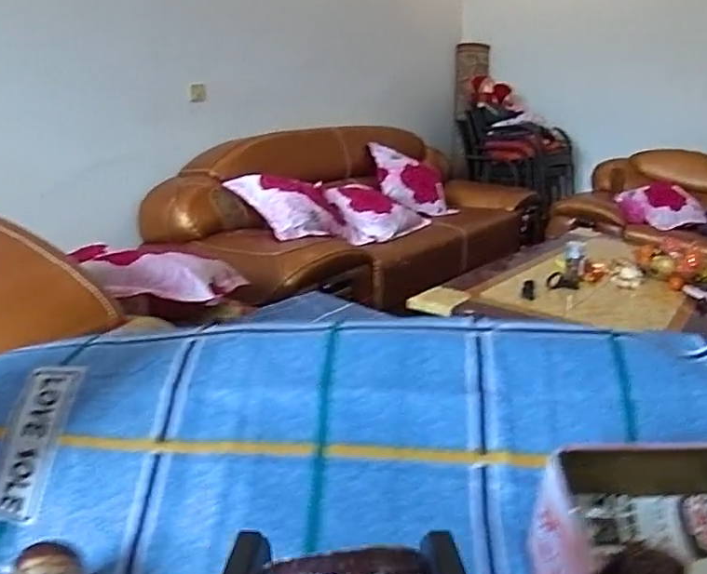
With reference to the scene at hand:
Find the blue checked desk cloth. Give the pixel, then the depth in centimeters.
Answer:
[360,411], 26.9 centimeters

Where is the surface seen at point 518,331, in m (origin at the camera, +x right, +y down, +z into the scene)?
(0.089, 0.022, 0.301)

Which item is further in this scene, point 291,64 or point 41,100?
point 291,64

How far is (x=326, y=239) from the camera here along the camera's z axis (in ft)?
6.880

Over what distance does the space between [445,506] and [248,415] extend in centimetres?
10.4

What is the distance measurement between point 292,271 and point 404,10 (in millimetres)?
2626

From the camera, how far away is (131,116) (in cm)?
226.7

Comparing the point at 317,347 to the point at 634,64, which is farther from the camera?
the point at 634,64

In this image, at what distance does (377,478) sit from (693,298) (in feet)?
5.376

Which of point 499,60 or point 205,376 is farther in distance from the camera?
point 499,60

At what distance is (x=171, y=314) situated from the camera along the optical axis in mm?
1320

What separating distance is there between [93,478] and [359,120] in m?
3.362

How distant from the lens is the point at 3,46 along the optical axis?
1.753m

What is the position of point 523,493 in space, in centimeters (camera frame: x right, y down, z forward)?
(7.9, 9.2, 24.1)

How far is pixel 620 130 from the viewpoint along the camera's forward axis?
367.2cm

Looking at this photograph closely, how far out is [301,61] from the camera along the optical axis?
2.988 m

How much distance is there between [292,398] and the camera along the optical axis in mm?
275

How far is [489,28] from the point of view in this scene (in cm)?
407.6
